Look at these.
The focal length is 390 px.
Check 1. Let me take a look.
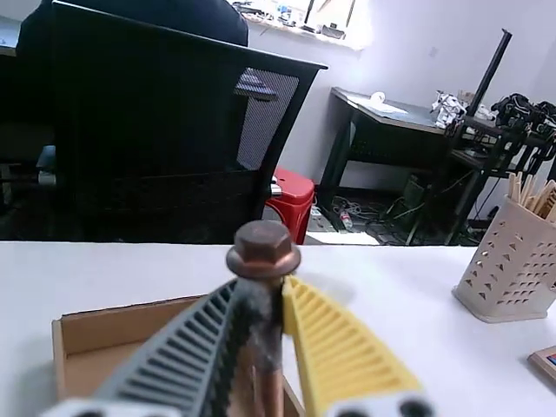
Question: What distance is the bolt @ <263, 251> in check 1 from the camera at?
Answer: around 11 centimetres

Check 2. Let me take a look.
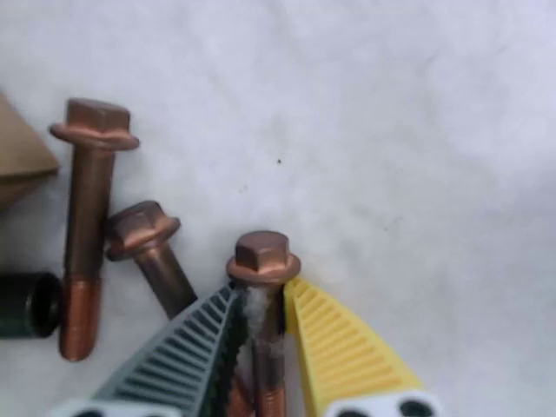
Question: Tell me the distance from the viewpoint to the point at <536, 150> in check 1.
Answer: around 174 centimetres

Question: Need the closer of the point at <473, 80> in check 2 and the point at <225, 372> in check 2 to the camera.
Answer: the point at <225, 372> in check 2

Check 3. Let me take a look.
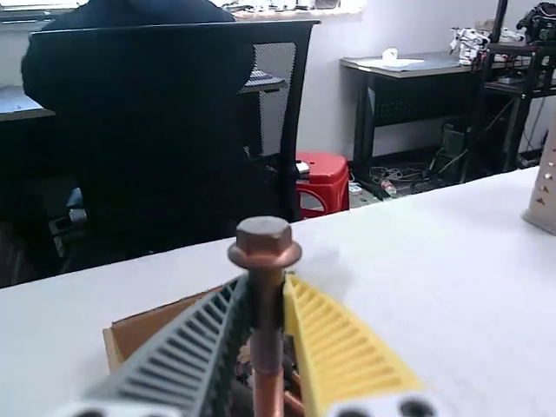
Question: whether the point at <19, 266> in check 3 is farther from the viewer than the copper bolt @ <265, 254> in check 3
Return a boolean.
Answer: true

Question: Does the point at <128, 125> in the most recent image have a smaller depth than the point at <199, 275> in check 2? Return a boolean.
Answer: false

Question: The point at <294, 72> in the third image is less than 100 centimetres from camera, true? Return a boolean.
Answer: true

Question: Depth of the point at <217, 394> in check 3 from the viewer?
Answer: around 9 centimetres

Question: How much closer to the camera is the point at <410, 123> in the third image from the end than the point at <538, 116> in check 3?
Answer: 29 centimetres

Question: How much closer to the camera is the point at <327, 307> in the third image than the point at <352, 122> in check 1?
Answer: 191 centimetres

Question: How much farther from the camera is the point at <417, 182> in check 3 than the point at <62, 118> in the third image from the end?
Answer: 143 centimetres

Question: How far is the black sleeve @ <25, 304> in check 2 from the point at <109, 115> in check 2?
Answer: around 6 centimetres

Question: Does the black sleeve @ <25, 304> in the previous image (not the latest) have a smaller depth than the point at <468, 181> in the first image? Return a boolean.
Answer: true

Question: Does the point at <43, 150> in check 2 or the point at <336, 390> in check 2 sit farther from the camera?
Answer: the point at <43, 150> in check 2

